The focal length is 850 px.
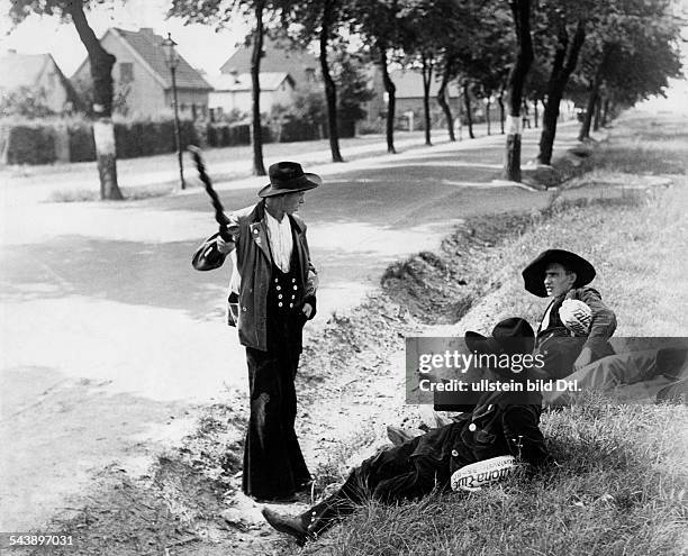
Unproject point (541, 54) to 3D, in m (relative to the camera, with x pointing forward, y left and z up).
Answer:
(21.03, -4.87, 5.52)

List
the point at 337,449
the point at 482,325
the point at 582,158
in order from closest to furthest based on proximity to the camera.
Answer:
the point at 337,449, the point at 482,325, the point at 582,158

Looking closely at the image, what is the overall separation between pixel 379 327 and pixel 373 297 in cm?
50

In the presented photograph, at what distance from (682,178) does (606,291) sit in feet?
18.2

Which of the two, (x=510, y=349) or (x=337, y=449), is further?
(x=337, y=449)

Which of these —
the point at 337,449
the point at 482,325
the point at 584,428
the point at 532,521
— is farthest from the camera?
the point at 482,325

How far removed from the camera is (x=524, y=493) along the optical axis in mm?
3289

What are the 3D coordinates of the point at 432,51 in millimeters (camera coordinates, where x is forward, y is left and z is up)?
(9578, -992, 2553)

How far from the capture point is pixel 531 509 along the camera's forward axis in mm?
3203

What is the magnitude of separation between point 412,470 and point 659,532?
94cm

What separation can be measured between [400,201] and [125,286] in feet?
12.1

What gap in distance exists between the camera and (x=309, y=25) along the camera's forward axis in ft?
19.0

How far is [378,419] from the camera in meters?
4.82

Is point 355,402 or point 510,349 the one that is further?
point 355,402

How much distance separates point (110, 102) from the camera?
6477mm

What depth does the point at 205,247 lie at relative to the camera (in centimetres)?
359

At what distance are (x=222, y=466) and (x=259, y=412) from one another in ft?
1.81

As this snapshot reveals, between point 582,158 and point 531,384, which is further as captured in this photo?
point 582,158

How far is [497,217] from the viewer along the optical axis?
9.77m

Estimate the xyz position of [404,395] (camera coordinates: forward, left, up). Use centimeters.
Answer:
(502, -35, -70)

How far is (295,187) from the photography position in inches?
145

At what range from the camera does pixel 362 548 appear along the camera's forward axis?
3.09m

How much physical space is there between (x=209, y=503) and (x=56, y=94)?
3.86 meters
